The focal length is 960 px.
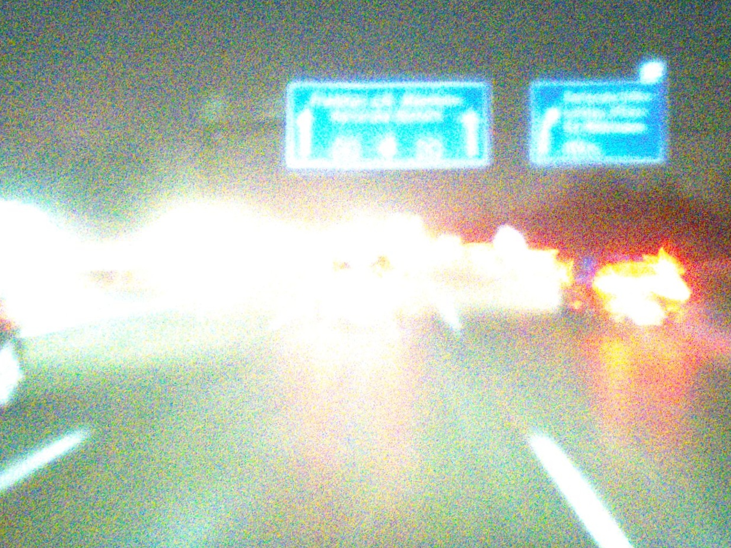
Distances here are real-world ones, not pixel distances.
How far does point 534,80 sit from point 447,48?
13.8 ft

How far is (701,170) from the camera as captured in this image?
42.6 m

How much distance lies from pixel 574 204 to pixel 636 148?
373cm

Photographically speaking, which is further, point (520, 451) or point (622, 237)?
point (622, 237)

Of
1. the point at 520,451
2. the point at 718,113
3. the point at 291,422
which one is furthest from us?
the point at 718,113

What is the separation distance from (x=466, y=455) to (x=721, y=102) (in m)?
39.3

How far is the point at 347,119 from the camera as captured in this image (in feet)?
143

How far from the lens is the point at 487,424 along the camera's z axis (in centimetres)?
851

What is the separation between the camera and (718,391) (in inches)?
419

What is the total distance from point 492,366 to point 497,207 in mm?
31667

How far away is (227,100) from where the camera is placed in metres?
43.4

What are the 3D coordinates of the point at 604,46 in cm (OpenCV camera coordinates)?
(1088, -987, 4289)

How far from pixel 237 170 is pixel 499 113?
12166mm

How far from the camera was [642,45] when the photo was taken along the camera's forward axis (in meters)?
42.9

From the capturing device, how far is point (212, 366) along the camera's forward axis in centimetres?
1230

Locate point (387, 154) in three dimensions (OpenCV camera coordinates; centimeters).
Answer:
(102, -521, 4366)

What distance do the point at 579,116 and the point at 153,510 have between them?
3993cm

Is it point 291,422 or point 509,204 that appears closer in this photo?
point 291,422

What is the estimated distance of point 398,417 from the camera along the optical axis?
8.90 meters

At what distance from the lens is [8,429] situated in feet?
26.9

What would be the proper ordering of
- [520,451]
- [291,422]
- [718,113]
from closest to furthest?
[520,451] < [291,422] < [718,113]

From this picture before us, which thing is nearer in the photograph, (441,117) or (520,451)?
(520,451)

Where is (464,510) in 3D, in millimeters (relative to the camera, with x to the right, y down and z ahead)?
(607, 1369, 5840)
